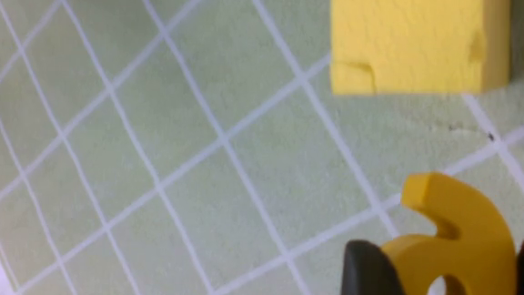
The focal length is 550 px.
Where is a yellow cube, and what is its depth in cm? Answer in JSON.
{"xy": [415, 6], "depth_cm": 12.4}
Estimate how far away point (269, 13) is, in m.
0.18
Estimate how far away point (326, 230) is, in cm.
18.2
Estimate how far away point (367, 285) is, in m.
0.09
